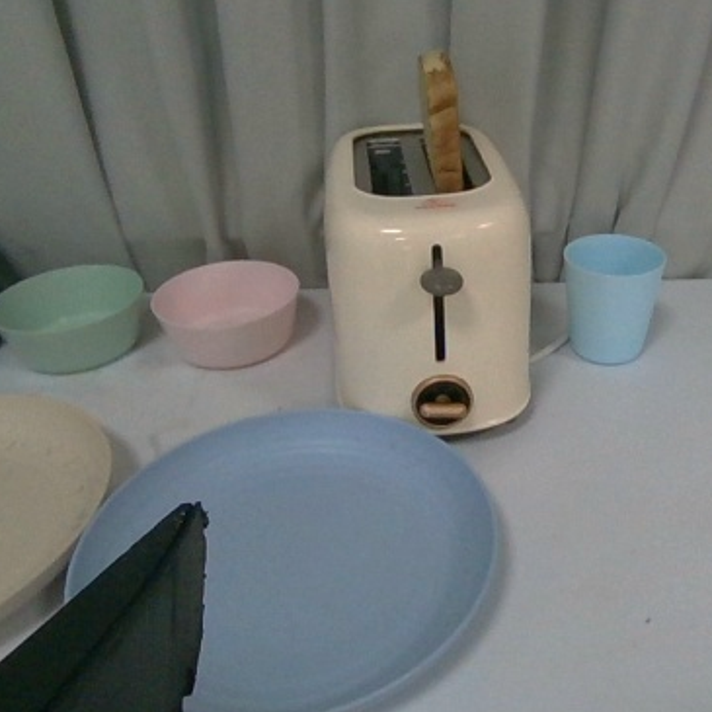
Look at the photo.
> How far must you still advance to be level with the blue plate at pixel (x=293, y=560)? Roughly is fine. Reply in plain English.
Around 24 centimeters to go.
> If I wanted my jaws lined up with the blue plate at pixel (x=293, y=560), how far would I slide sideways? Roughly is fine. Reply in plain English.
It's 8 centimeters left.
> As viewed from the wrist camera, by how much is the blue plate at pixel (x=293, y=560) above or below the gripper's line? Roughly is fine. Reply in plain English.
A correction of 26 centimeters down.
